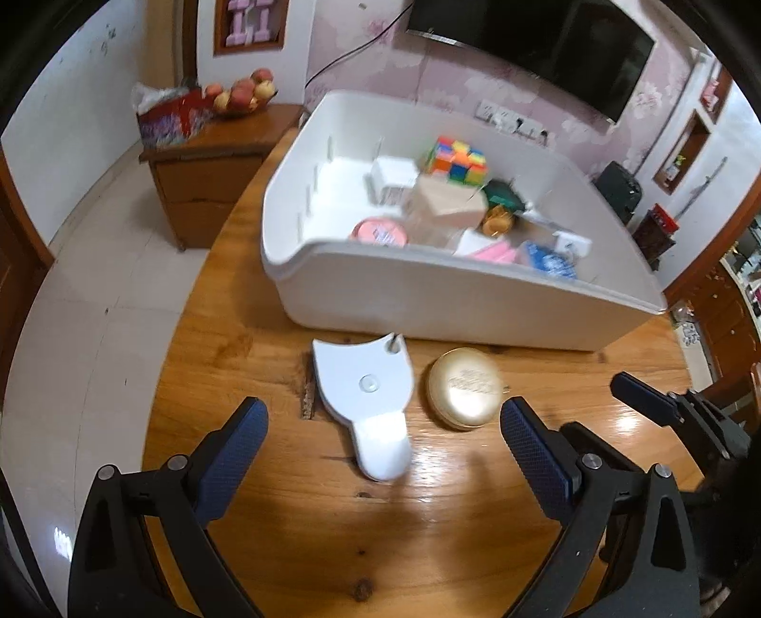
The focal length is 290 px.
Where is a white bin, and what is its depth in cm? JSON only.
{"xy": [452, 304], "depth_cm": 15.5}
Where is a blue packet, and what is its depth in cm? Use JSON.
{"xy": [547, 264], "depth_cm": 22.1}
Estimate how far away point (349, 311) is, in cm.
16.2
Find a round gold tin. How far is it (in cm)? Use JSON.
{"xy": [465, 389], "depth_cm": 16.6}
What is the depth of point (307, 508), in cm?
12.9
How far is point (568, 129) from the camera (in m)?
0.957
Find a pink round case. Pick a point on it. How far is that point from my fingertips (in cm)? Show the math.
Where the fingertips would meet: pixel (380, 394), depth ≈ 13.1 cm
Pink round case: pixel (381, 233), depth ≈ 21.9 cm
Forward = object depth - fingertip depth = 21.9 - 13.1 = 8.8 cm
Right of the fingertips ≈ 0.1 cm
Down from the fingertips ≈ -10.0 cm
Straight-line distance = √(forward² + right² + down²) = √(8.8² + 0.1² + (-10.0)²) = 13.3 cm
